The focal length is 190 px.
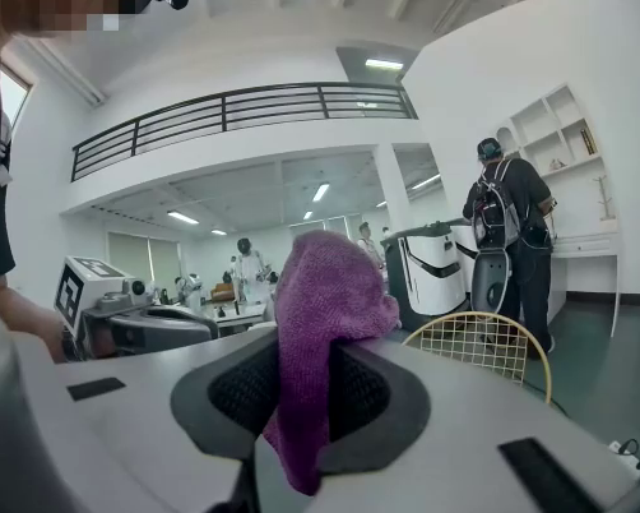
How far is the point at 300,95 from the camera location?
2474 millimetres

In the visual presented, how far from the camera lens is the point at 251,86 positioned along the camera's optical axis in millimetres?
2379

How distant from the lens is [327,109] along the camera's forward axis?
256.1cm

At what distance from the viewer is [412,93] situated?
8.339 feet

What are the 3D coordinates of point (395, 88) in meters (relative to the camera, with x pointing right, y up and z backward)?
(1.488, 3.065, -2.763)

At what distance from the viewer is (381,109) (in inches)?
109.05

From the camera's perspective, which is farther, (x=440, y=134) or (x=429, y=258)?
(x=440, y=134)

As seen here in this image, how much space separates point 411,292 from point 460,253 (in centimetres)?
76.1

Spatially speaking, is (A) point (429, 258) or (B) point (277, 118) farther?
(B) point (277, 118)

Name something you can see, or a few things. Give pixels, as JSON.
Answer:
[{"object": "bunched purple cloth", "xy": [316, 323]}]

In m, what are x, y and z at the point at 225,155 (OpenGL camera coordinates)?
(-1.243, 1.325, -2.168)

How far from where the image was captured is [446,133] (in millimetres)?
2234

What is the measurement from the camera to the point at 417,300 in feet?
6.019

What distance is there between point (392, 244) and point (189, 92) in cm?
395.0

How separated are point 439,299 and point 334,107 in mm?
3043

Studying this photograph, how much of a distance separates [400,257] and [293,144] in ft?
6.329

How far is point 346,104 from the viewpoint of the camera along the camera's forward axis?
2.636 m
